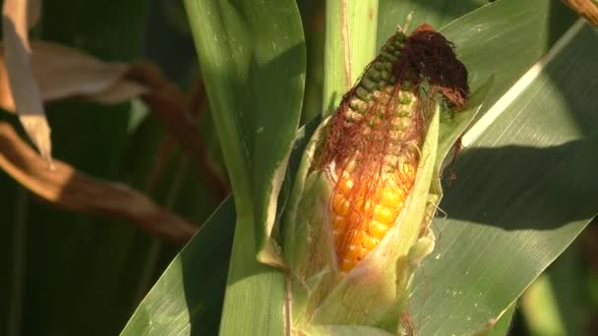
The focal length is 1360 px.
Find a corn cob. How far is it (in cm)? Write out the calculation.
Location: (374, 156)
Edges: (348, 270), (397, 32)
Size in the image = sqrt((397 - 348)**2 + (270 - 32)**2) = 243 px
Physical size ~ 12.5 cm
Depth = focal length * physical size / size in the image = 1360 * 12.5 / 243 = 70.0 cm
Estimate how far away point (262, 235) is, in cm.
69.5
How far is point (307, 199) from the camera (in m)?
0.700
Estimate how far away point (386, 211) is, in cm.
70.2
